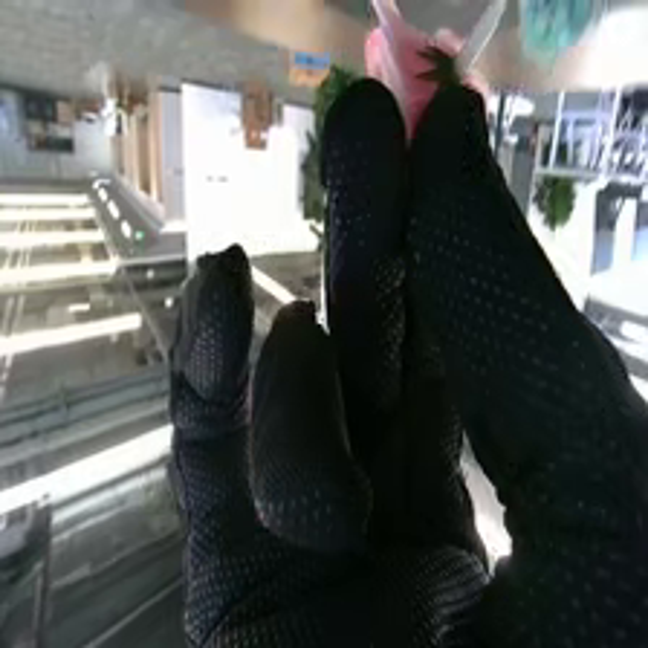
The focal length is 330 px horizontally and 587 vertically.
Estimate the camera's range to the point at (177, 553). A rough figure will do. The depth is 2.8m.
